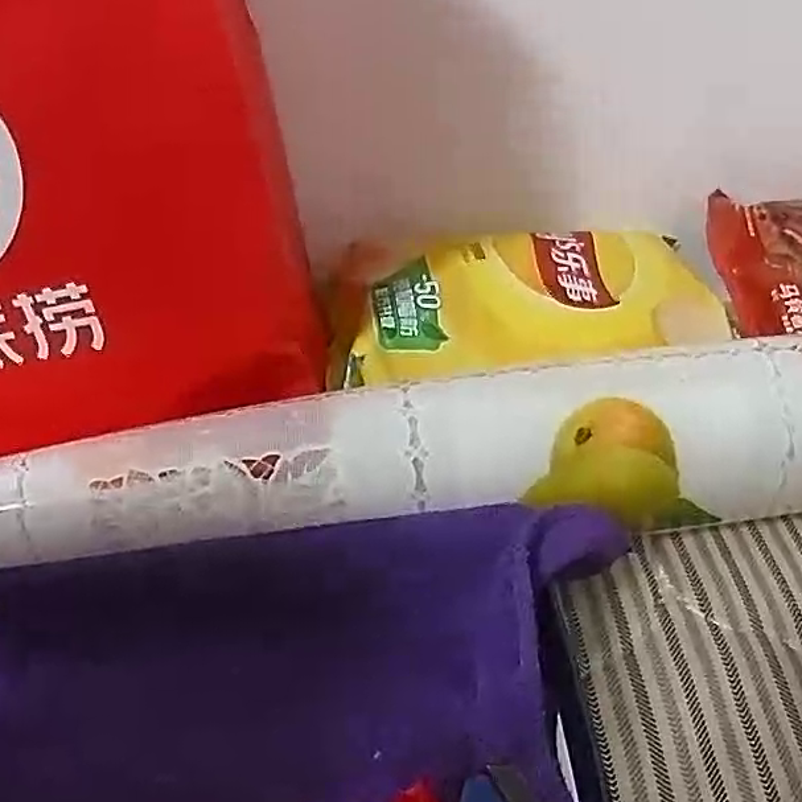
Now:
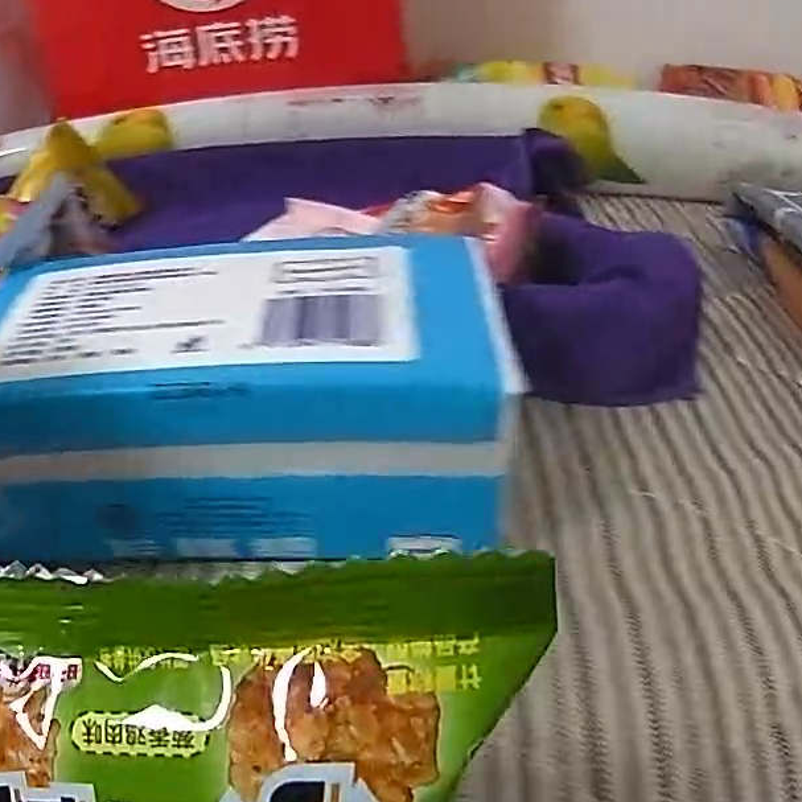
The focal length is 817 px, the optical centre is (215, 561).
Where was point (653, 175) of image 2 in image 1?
[737, 508]
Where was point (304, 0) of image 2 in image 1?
[96, 249]
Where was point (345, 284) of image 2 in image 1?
out of view
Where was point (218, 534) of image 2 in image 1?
out of view
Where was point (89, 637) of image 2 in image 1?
moved
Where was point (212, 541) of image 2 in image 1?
out of view
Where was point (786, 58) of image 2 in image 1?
out of view
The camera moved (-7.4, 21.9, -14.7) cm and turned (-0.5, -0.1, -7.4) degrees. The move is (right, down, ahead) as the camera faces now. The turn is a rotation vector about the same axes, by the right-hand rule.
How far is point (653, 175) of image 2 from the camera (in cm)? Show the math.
In image 1: (737, 508)
Lens distortion: too large to triangulate
Depth ≈ 37.1 cm
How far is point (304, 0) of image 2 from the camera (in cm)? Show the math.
In image 1: (96, 249)
Lens distortion: too large to triangulate
Depth ≈ 38.7 cm
